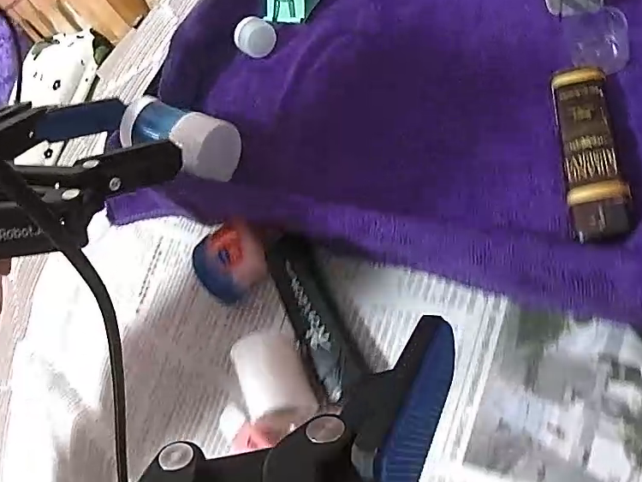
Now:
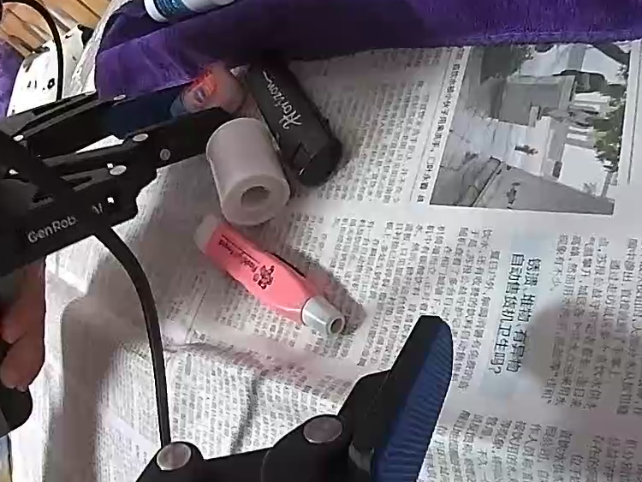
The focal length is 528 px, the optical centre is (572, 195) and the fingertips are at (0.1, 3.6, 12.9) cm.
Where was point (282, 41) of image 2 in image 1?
[301, 231]
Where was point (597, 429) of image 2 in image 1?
out of view
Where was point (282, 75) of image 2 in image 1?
[306, 267]
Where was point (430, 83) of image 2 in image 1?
[465, 331]
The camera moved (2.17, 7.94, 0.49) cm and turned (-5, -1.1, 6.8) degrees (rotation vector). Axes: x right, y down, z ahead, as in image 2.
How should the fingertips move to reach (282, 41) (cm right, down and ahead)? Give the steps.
Same point in image 1: (301, 231)
Lens distortion: too large to triangulate
Depth ~ 19.8 cm
Right of the camera ~ -12.6 cm
Down from the camera ~ -6.7 cm
From the fingertips = (right, down, depth) - fingertips = (-12.6, -6.7, 19.8) - (0.1, 3.6, 12.9) = (-12.7, -10.3, 6.9) cm
Between the fingers? no
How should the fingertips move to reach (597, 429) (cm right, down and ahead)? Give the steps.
Same point in image 1: out of view, so can't triangulate
Depth ~ 12.6 cm
Right of the camera ~ 0.6 cm
Down from the camera ~ 6.0 cm
From the fingertips = (right, down, depth) - fingertips = (0.6, 6.0, 12.6) - (0.1, 3.6, 12.9) = (0.5, 2.4, -0.3) cm
Between the fingers? no
